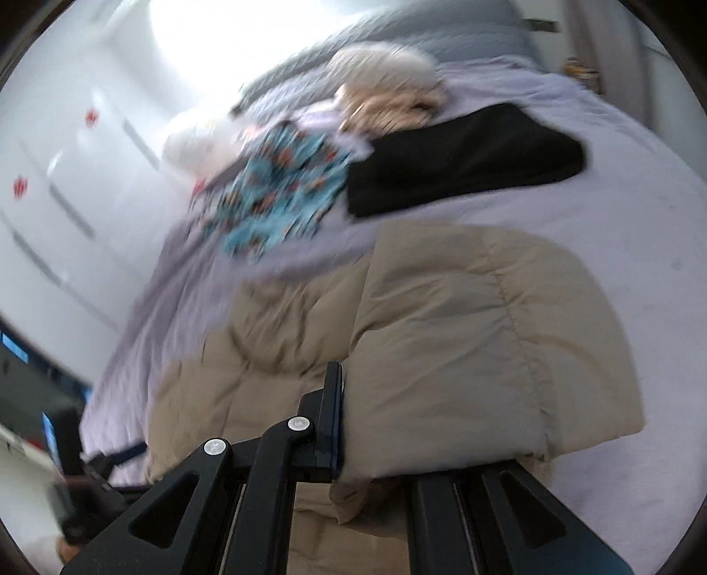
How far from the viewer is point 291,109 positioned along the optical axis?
3.830 ft

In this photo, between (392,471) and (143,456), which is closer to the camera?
(392,471)

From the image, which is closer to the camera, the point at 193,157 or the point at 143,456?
the point at 143,456

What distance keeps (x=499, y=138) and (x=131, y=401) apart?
3.183 feet

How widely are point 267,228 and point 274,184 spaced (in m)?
0.155

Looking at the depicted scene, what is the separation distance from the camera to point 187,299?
61.3cm

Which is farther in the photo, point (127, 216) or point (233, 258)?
point (127, 216)

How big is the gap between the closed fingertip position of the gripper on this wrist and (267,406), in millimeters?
207

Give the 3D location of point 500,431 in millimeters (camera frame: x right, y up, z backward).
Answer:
(43, -36, -63)

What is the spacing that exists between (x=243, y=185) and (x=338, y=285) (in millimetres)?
440

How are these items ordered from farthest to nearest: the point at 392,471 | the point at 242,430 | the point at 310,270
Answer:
the point at 310,270 → the point at 242,430 → the point at 392,471

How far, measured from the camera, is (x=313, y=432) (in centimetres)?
7.6

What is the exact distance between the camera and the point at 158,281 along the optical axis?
27.79 inches

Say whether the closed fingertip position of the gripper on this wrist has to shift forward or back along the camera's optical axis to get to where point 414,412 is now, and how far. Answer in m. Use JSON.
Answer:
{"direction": "back", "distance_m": 0.056}

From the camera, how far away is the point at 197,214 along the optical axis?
2.969ft

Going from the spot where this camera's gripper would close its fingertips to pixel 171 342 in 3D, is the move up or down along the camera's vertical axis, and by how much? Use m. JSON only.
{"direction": "down", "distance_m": 0.053}

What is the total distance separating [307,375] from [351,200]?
326 millimetres

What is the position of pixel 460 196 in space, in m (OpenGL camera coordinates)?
(0.182, 0.176, -0.396)

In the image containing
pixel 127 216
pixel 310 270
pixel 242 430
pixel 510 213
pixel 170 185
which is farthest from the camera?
pixel 170 185

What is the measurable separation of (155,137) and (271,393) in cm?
212.5

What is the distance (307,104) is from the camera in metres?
1.132

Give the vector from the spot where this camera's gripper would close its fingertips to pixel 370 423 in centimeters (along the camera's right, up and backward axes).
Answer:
(0.5, 0.1, 5.3)

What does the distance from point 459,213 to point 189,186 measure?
2096 millimetres

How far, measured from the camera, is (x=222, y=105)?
1373 millimetres

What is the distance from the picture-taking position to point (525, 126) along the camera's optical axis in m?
0.366

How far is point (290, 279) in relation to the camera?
44.3 centimetres

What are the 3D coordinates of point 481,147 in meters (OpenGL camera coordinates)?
(0.240, 0.282, -0.393)
